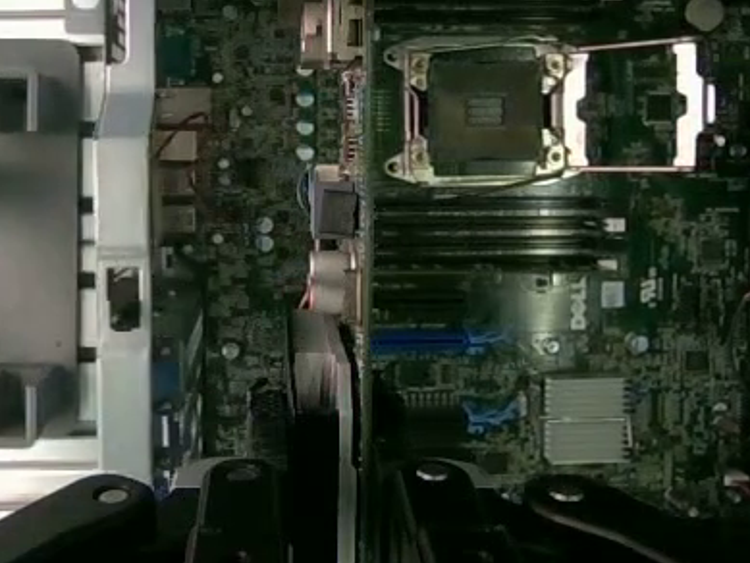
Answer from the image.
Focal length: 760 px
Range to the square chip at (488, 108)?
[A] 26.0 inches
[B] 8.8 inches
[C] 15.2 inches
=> C
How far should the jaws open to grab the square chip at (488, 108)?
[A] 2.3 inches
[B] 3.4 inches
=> A
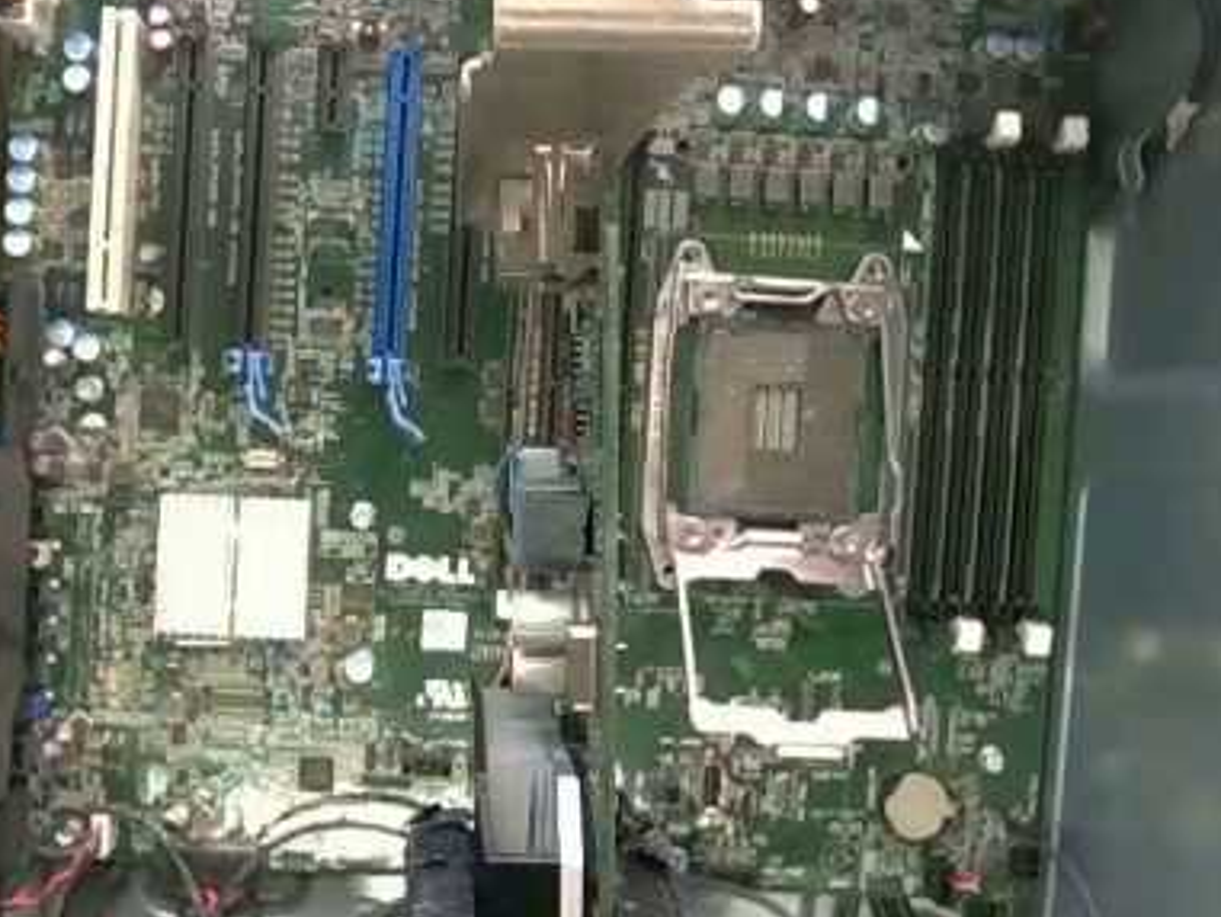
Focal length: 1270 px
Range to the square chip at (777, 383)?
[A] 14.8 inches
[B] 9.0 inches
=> A
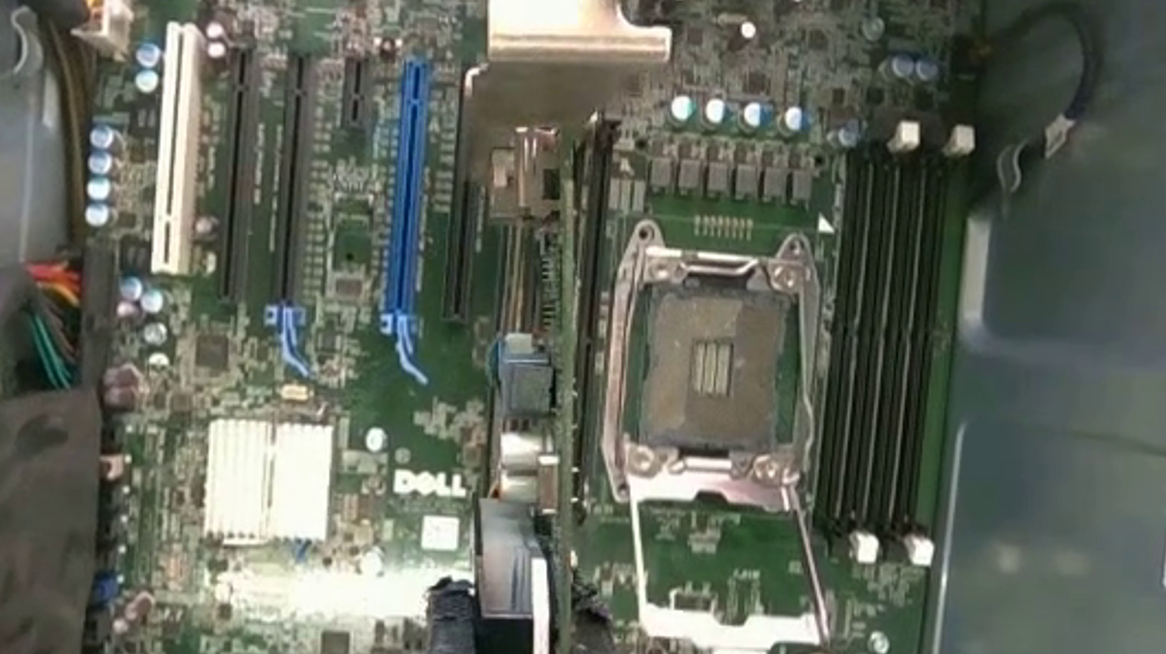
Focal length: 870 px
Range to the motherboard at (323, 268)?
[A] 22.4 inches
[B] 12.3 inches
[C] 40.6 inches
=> B
